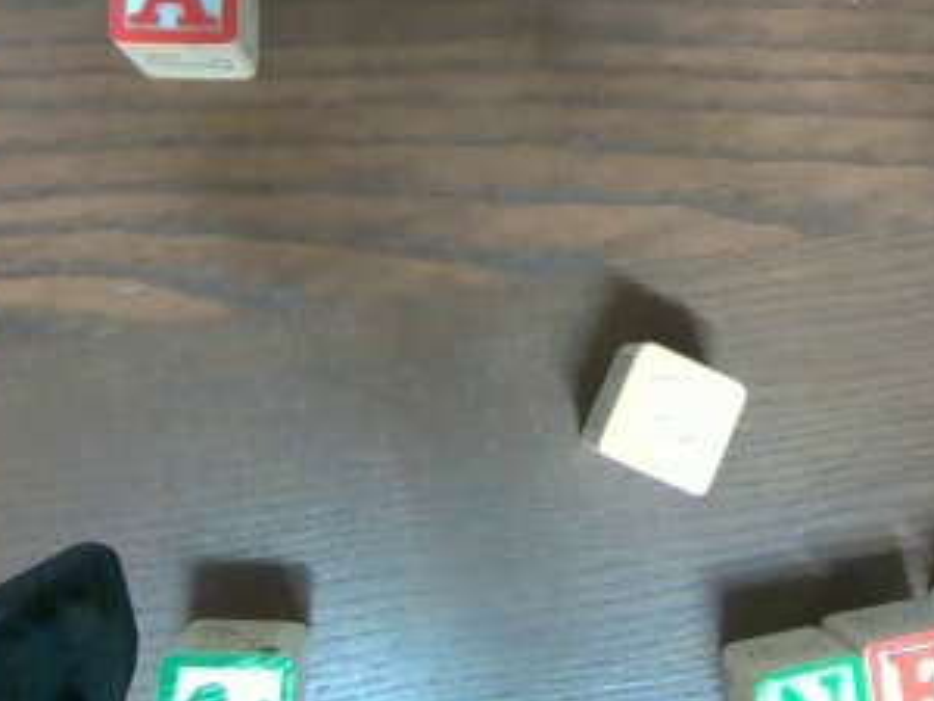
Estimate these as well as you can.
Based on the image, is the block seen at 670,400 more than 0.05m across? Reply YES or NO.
NO
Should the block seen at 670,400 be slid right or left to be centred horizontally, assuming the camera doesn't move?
left
